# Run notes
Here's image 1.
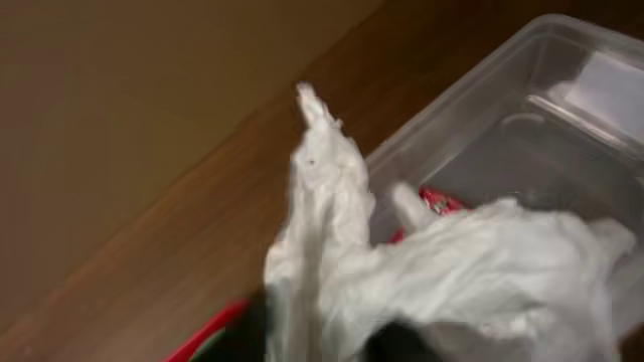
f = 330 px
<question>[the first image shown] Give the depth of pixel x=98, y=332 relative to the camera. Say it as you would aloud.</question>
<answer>Forty-two centimetres</answer>
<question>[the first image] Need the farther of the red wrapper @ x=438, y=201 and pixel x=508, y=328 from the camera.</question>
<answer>The red wrapper @ x=438, y=201</answer>
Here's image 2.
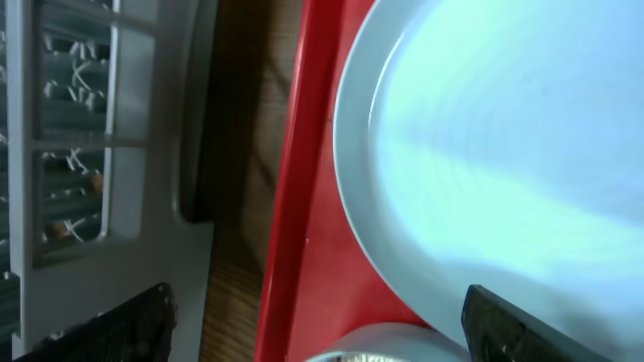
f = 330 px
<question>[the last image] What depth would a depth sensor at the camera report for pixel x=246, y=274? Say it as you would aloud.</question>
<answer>Twenty-one centimetres</answer>
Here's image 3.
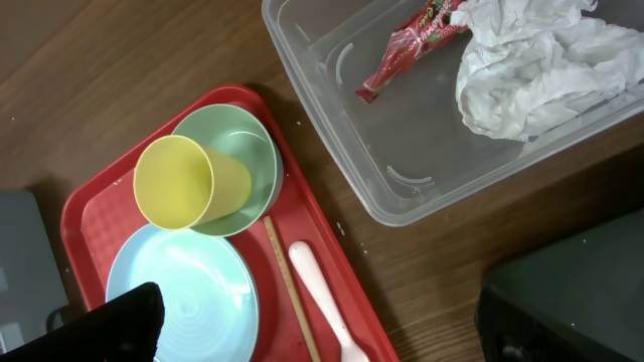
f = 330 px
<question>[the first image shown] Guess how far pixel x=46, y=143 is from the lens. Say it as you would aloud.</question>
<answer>Thirty-five centimetres</answer>
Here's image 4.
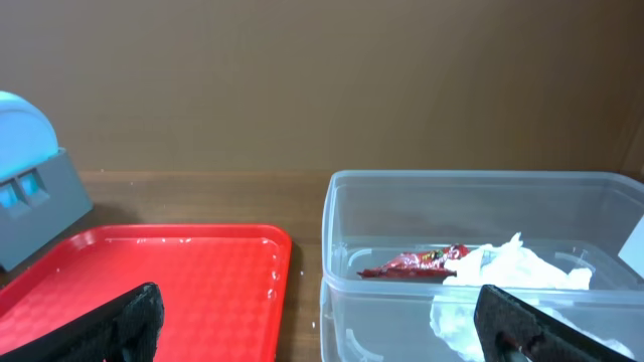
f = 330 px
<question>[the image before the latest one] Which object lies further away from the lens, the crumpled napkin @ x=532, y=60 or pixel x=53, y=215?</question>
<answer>Pixel x=53, y=215</answer>
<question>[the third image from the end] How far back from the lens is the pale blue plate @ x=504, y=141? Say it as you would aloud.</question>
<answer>Fourteen centimetres</answer>
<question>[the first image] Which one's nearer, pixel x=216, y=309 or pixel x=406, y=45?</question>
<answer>Pixel x=216, y=309</answer>
